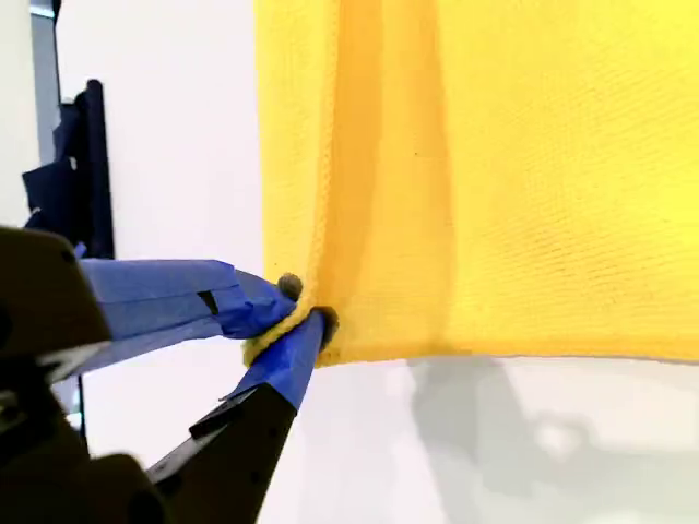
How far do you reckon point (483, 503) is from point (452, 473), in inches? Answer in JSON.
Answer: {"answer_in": 0.6}
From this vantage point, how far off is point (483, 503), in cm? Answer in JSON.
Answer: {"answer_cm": 17.1}
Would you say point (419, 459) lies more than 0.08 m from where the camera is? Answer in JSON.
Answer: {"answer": true}
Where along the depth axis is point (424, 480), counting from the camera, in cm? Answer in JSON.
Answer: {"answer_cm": 19.1}
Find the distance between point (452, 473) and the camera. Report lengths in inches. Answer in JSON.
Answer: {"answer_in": 7.1}
